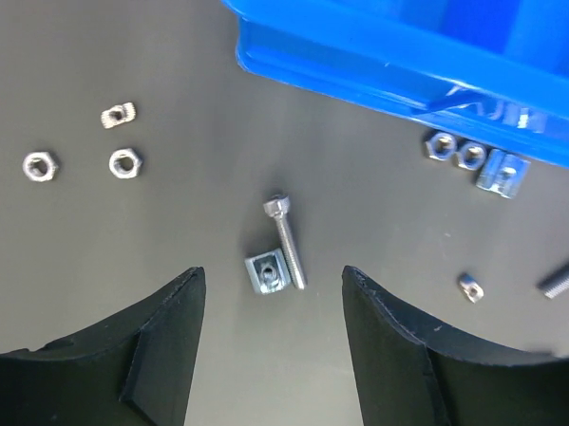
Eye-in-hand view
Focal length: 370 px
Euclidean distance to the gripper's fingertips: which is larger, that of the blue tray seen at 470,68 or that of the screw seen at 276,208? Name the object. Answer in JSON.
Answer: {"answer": "blue tray"}
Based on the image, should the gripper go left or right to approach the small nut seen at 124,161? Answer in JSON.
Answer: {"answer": "left"}
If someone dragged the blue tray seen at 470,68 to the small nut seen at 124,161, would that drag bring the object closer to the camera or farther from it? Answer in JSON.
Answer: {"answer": "farther"}
